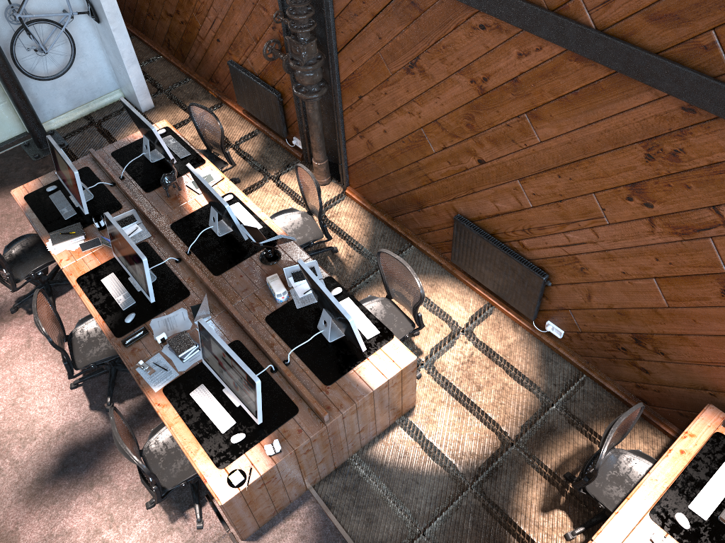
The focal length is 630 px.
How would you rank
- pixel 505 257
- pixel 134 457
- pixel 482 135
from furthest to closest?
pixel 505 257
pixel 482 135
pixel 134 457

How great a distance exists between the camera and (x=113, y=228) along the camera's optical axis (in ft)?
16.8

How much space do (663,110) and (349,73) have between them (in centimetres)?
303

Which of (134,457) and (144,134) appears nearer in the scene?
(134,457)

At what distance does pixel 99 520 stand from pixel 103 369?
132cm

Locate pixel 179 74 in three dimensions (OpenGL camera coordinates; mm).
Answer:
(-2585, 2785, -8868)

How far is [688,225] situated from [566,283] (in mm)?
1298

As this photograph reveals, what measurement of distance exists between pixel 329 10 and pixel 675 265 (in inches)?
138

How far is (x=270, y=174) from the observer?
7.36 meters

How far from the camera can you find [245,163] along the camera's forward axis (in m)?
7.51

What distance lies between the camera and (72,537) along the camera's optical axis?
4742 millimetres

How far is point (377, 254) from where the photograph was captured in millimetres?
5153

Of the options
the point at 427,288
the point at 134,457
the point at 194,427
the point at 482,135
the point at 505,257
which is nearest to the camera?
the point at 134,457

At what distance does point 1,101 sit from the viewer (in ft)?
25.4

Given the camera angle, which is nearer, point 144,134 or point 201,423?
point 201,423

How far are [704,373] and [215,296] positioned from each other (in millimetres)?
3754

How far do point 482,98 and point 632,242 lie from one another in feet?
4.89

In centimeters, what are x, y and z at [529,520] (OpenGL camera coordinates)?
(124, -185, -466)

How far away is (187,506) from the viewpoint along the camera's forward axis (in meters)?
4.85

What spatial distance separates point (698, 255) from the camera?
3932 millimetres

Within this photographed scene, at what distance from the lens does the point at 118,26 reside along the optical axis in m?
7.45

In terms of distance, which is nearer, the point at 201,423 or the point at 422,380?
the point at 201,423

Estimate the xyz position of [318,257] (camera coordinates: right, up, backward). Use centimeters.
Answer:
(-45, 15, -648)
